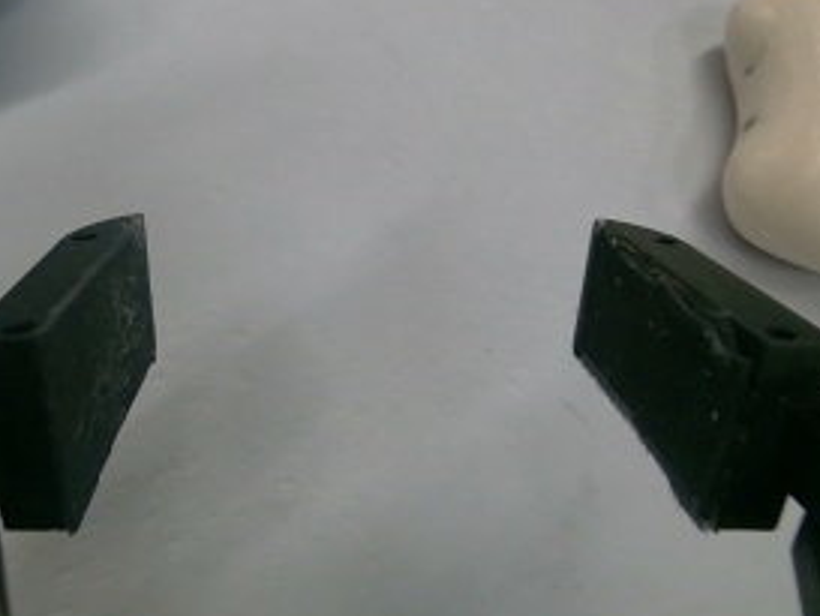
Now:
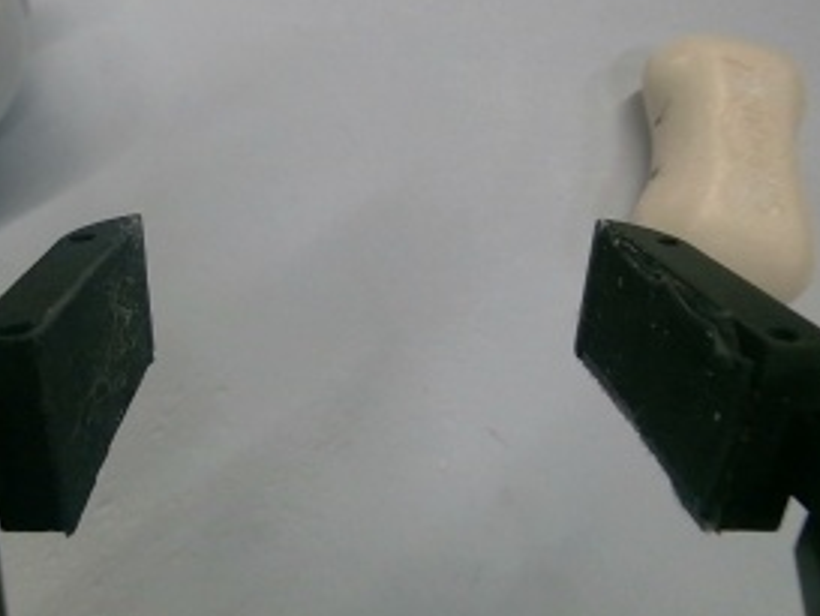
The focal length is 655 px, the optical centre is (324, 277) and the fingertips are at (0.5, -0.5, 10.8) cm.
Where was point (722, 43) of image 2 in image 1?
out of view
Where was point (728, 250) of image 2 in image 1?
out of view
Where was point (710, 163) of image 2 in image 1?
out of view
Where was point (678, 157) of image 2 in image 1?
[779, 105]
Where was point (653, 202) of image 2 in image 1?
[752, 153]
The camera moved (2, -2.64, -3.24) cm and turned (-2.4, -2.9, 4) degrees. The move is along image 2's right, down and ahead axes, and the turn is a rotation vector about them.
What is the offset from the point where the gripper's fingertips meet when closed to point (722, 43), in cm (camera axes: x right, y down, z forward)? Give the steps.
In image 1: out of view, so can't triangulate
Depth by eye ≈ 21.0 cm
Right of the camera ≈ 12.9 cm
Down from the camera ≈ -7.6 cm
Offset = (right, down, depth) - fingertips = (12.9, -7.6, 21.0) - (0.5, -0.5, 10.8) = (12.4, -7.1, 10.2) cm
Would the fingertips close on that exact spot? no
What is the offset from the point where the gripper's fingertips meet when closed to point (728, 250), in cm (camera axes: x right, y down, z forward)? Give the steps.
In image 1: out of view, so can't triangulate
Depth by eye ≈ 18.1 cm
Right of the camera = (x - centre x) × depth / focal length = (728 - 324) × 18.1 / 655 = 11.2 cm
Down from the camera = (y - centre y) × depth / focal length = (250 - 277) × 18.1 / 655 = -0.7 cm
Offset = (right, down, depth) - fingertips = (11.2, -0.7, 18.1) - (0.5, -0.5, 10.8) = (10.7, -0.2, 7.3) cm
Would the fingertips close on that exact spot? no
